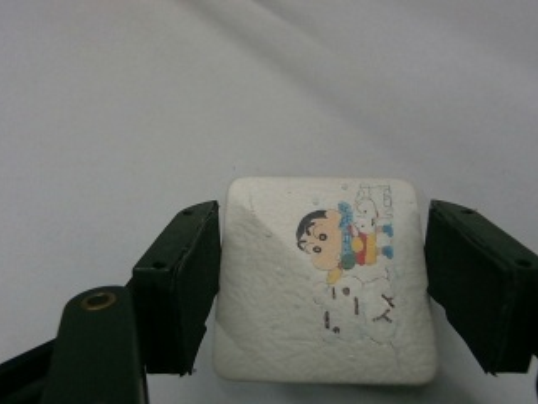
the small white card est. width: 0.05 m
